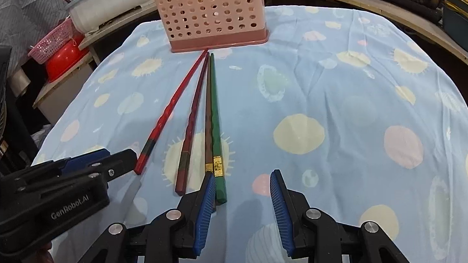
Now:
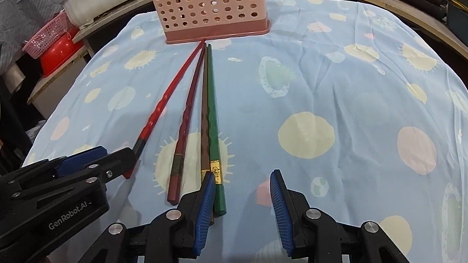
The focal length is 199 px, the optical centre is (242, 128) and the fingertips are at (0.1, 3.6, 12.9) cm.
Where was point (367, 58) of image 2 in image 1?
[359, 64]
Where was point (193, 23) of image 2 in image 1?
[197, 33]
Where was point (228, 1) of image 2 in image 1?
[229, 12]
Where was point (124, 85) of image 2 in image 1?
[132, 91]
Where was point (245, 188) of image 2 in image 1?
[244, 180]
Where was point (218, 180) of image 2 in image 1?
[220, 173]
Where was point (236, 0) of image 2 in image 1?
[236, 12]
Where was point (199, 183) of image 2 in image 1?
[201, 180]
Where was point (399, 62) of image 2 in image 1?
[390, 66]
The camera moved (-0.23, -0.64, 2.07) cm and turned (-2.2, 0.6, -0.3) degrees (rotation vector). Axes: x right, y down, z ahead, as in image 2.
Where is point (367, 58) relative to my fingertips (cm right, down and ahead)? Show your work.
Same point in image 1: (359, 64)
Lens distortion: too large to triangulate
Depth by eye ≈ 20.3 cm
Right of the camera ≈ 15.9 cm
Down from the camera ≈ -8.9 cm
Offset = (right, down, depth) - fingertips = (15.9, -8.9, 20.3) - (0.1, 3.6, 12.9) = (15.8, -12.5, 7.4) cm
Would the fingertips close on that exact spot? no
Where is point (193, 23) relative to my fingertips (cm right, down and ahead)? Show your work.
Same point in image 1: (197, 33)
Lens distortion: too large to triangulate
Depth by eye ≈ 28.2 cm
Right of the camera ≈ -7.9 cm
Down from the camera ≈ -17.1 cm
Offset = (right, down, depth) - fingertips = (-7.9, -17.1, 28.2) - (0.1, 3.6, 12.9) = (-8.0, -20.7, 15.3) cm
Would the fingertips close on that exact spot? no
